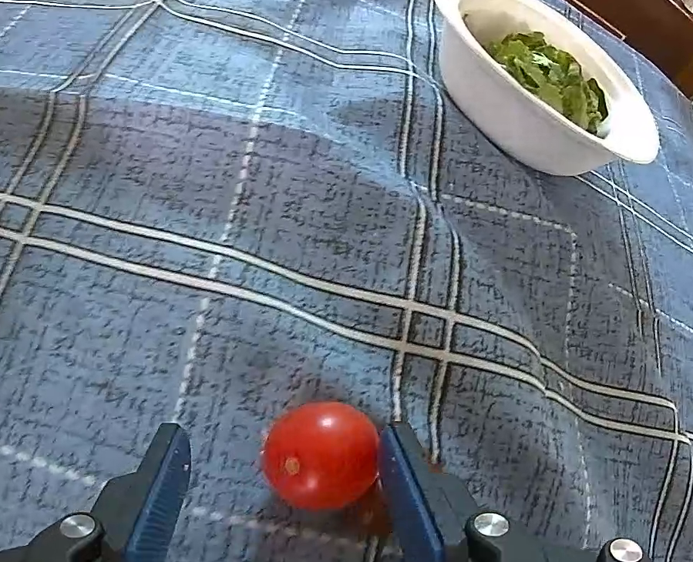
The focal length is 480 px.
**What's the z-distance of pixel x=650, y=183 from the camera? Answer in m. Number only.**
0.302

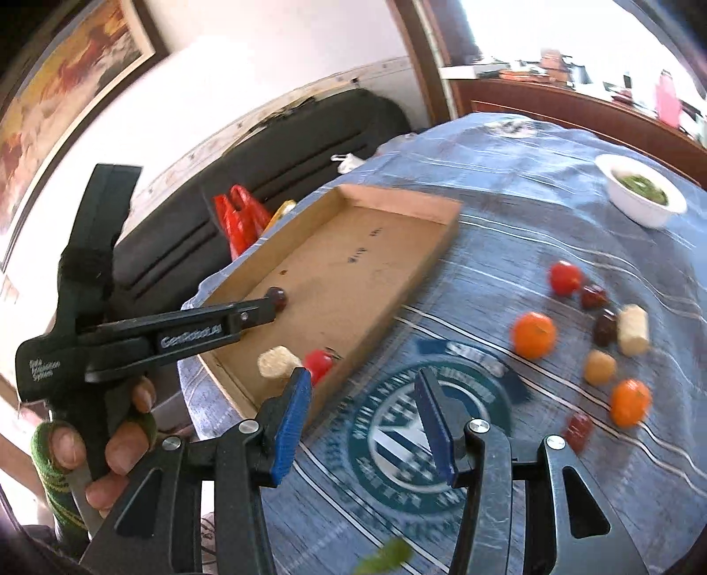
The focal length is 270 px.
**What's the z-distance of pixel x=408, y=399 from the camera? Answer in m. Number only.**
0.196

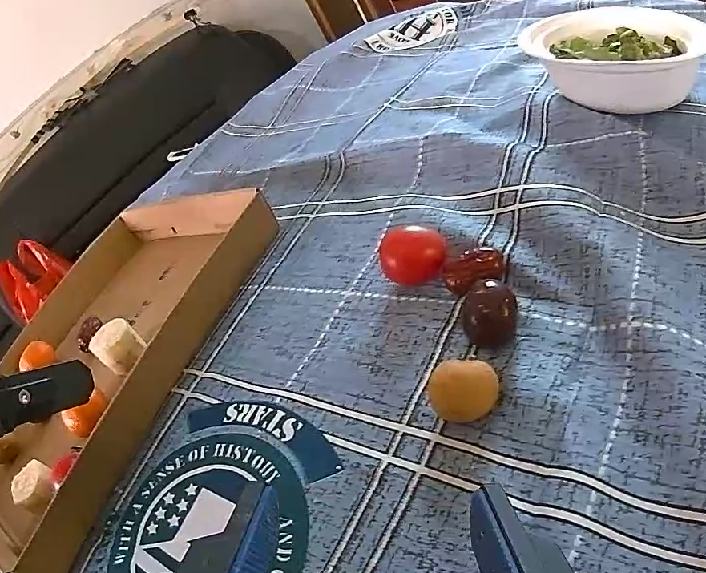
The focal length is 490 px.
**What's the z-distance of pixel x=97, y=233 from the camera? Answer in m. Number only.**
1.176

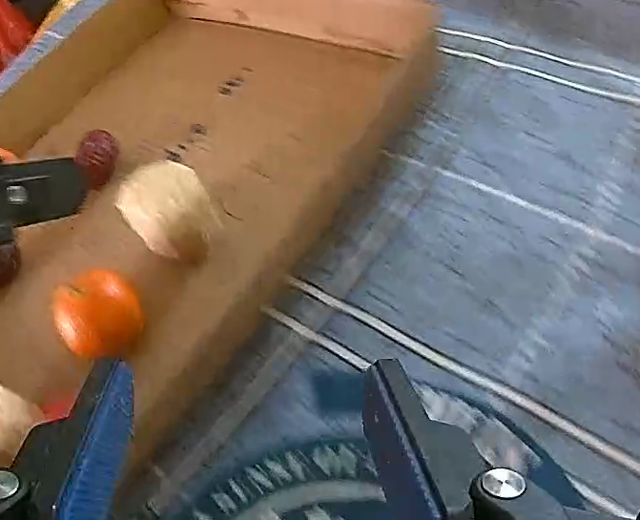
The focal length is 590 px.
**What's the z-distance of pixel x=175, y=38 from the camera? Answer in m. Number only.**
0.334

